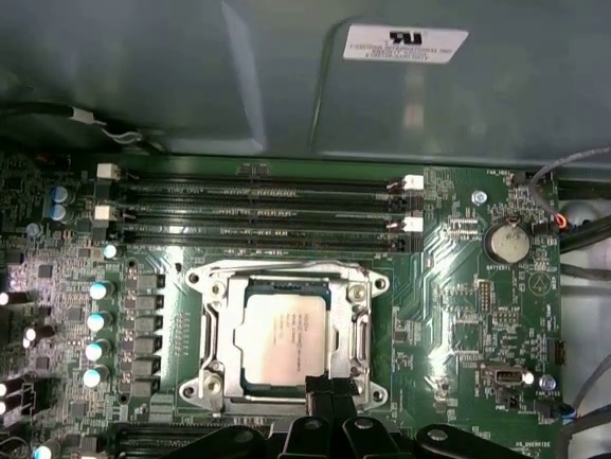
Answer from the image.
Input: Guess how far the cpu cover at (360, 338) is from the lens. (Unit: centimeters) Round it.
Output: 21 centimeters
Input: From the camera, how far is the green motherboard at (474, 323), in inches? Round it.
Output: 8 inches
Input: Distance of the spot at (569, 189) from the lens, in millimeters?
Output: 238 millimeters
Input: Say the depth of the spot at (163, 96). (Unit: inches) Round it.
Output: 6 inches
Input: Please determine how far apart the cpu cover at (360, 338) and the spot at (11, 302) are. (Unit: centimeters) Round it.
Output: 17 centimeters
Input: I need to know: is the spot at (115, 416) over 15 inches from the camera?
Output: no
